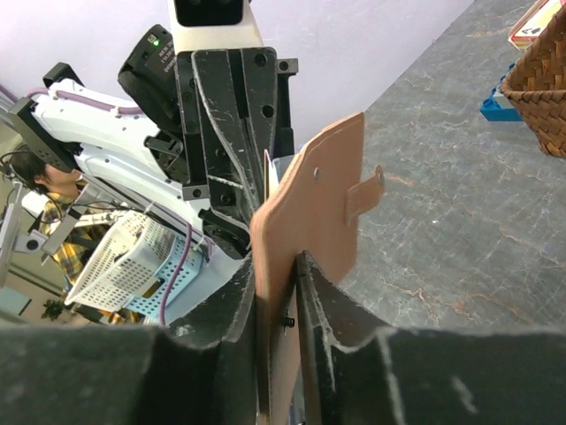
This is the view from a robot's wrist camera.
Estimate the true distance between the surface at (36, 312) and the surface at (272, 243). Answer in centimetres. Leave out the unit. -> 648.2
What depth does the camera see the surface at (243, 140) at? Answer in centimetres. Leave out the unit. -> 21.5
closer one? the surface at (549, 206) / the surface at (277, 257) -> surface at (277, 257)
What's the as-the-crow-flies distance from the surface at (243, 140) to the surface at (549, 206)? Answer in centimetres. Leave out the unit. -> 25.4
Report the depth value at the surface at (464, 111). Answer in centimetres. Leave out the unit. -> 46.8
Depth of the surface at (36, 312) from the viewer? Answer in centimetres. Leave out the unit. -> 539.3
